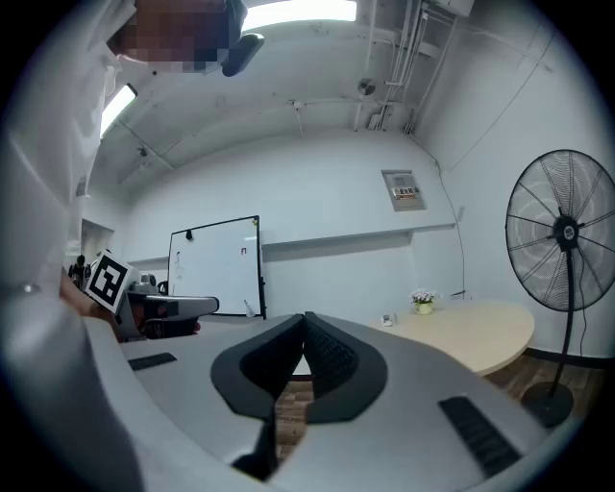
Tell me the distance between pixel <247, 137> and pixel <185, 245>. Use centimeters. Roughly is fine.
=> 167 cm
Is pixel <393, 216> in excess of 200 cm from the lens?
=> Nope
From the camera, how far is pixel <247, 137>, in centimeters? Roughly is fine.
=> 174 cm
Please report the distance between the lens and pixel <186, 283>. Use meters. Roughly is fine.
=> 1.19 m
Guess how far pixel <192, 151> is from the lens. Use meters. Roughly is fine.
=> 1.67 m
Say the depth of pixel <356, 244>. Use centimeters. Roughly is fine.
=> 149 cm
